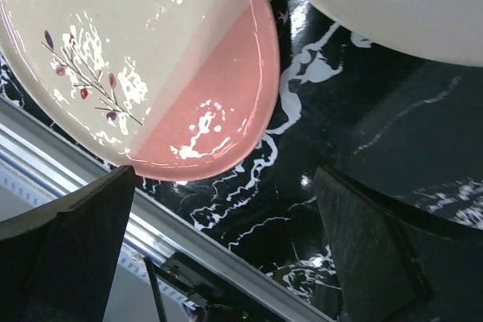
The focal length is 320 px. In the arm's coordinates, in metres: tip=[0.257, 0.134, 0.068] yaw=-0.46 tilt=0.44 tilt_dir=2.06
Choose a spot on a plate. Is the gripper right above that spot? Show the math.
Plate: at (138, 36)
Spot straight below the gripper: (255, 115)
Error right in the image ≈ -0.077 m
Error up in the image ≈ 0.038 m
Image right, in the arm's axes = (cos(yaw), sin(yaw)) = (cos(-0.46), sin(-0.46)) = (0.896, -0.444)
Image up, in the arm's axes = (-sin(yaw), cos(yaw)) = (0.444, 0.896)
Move = error right * image right + error up * image up = -0.077 * (0.896, -0.444) + 0.038 * (0.444, 0.896) = (-0.052, 0.068) m
Goal = tip + move = (0.257, 0.134) + (-0.052, 0.068) = (0.205, 0.202) m
Length of the move = sqrt((-0.052)^2 + 0.068^2) = 0.086 m
Lined up (within 0.02 m)? 0.086 >= 0.02, so no
